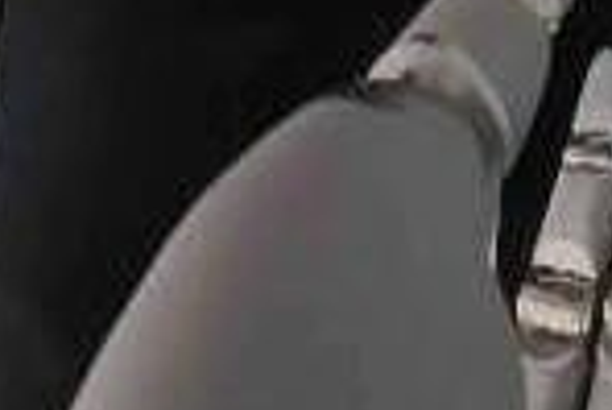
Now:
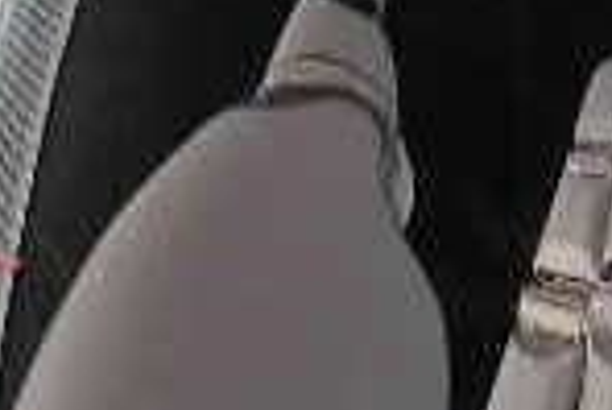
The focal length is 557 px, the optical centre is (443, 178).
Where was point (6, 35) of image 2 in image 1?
out of view
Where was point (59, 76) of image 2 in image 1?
out of view
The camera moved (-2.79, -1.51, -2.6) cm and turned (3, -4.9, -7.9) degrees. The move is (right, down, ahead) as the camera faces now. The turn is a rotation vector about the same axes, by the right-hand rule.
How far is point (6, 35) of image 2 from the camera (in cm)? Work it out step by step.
Same point in image 1: out of view, so can't triangulate
Estimated depth ≈ 114.9 cm
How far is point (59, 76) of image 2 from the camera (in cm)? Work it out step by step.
Same point in image 1: out of view, so can't triangulate
Estimated depth ≈ 125.1 cm
